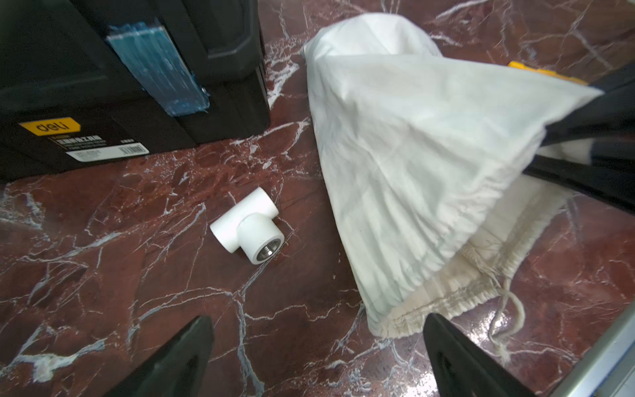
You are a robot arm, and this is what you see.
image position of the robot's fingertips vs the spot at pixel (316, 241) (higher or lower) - Lower.
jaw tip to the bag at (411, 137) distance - 10.3 cm.
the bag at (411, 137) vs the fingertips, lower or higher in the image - Higher.
